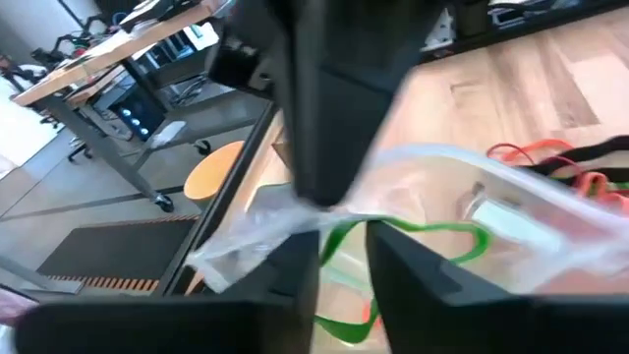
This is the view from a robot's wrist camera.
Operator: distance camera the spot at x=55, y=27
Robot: 3.409 m
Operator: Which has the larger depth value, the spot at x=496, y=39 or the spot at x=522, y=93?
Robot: The spot at x=496, y=39
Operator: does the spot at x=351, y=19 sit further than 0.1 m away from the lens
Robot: No
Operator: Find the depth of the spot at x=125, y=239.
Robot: 2.158 m
